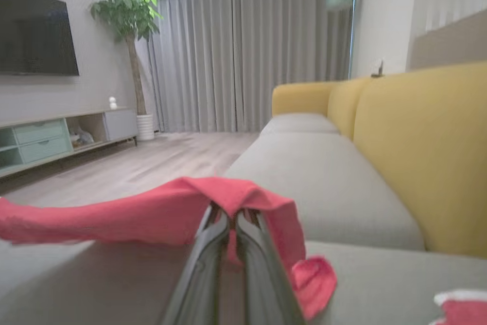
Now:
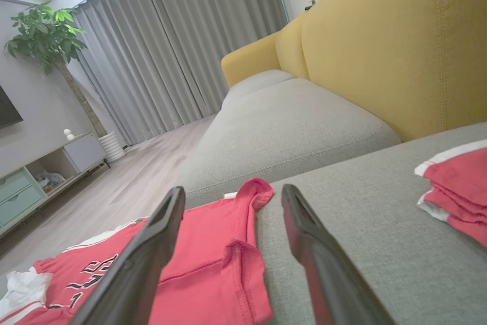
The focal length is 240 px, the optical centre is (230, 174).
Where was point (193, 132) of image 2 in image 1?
[223, 142]
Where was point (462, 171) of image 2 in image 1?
[475, 317]
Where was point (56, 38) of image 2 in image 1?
[136, 15]
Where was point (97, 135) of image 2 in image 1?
[137, 113]
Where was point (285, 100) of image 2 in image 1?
[325, 156]
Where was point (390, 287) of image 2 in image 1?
out of view
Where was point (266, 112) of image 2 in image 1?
[305, 161]
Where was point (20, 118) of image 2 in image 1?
[76, 73]
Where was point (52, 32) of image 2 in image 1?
[134, 9]
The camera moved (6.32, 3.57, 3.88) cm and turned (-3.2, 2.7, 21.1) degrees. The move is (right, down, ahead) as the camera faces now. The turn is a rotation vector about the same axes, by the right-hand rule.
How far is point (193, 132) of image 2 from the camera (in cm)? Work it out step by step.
Match in image 1: (223, 142)
Lens distortion: small
With the camera's turn undone = (223, 142) rotated by (3.2, -2.7, -21.1) degrees = (198, 135)
Shift in x = 198 - 193 = 5 px, too small to triangulate
Depth by eye: about 298.7 cm
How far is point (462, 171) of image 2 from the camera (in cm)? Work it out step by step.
Match in image 1: (475, 317)
Lens distortion: too large to triangulate
Depth by eye: about 19.5 cm
